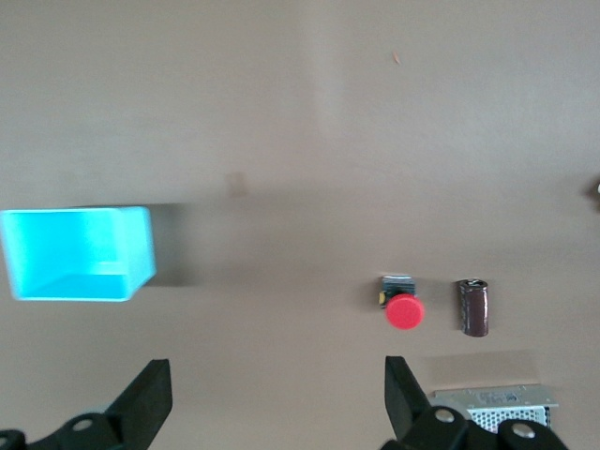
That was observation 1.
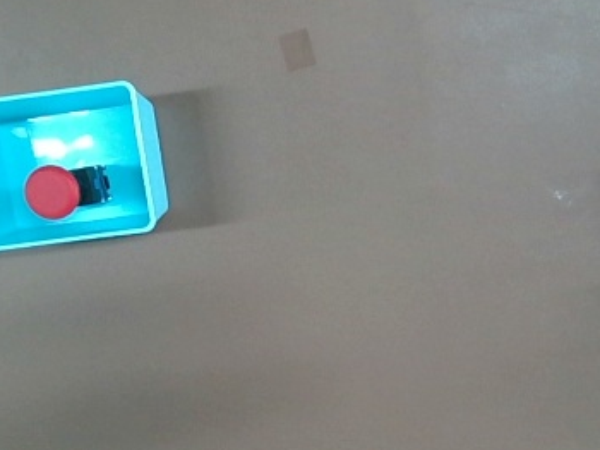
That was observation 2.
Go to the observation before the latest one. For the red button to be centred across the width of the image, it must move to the left.
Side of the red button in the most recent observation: left.
